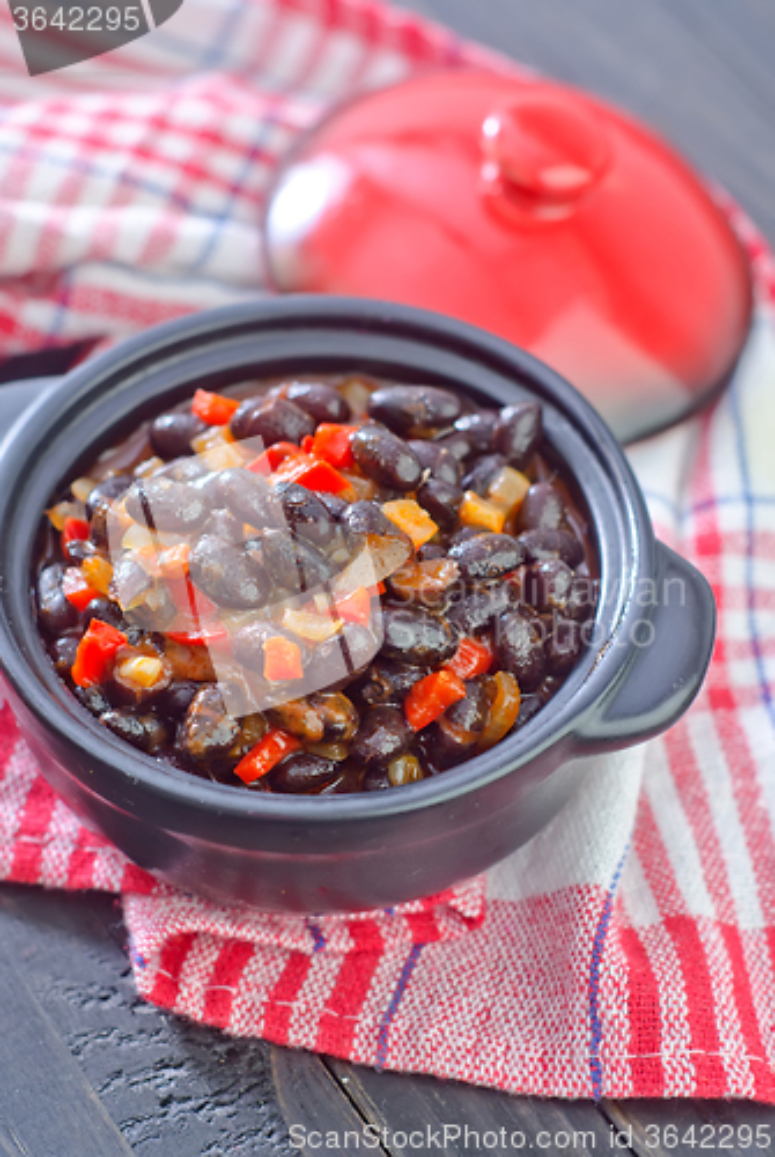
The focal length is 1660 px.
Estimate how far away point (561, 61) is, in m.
0.46
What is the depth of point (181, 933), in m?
0.29
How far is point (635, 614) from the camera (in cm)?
27.4
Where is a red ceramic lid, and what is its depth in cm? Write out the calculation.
Pixel: (526, 232)
Edge pixels: (299, 149), (748, 320)
Apparent span = √((748 − 299)² + (320 − 149)²) = 480 px
Actual span ≈ 10.4 cm
Distance from the camera = focal length × actual span ÷ apparent span = 1660 × 10.4 ÷ 480 = 36.0 cm
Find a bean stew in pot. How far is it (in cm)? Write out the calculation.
Pixel: (318, 584)
Edge pixels: (40, 602), (595, 561)
Apparent span = √((595 − 40)² + (602 − 561)²) = 557 px
Actual span ≈ 9.2 cm
Distance from the camera = focal length × actual span ÷ apparent span = 1660 × 9.2 ÷ 557 = 27.4 cm
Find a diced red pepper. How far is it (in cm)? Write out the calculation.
Pixel: (267, 755)
Edge pixels: (239, 776), (294, 737)
Apparent span = √((294 − 239)² + (776 − 737)²) = 67 px
Actual span ≈ 1.1 cm
Distance from the camera = focal length × actual span ÷ apparent span = 1660 × 1.1 ÷ 67 = 27.3 cm
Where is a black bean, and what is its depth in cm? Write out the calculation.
Pixel: (412, 408)
Edge pixels: (368, 408), (459, 410)
Apparent span = √((459 − 368)² + (410 − 408)²) = 91 px
Actual span ≈ 1.6 cm
Distance from the camera = focal length × actual span ÷ apparent span = 1660 × 1.6 ÷ 91 = 29.2 cm
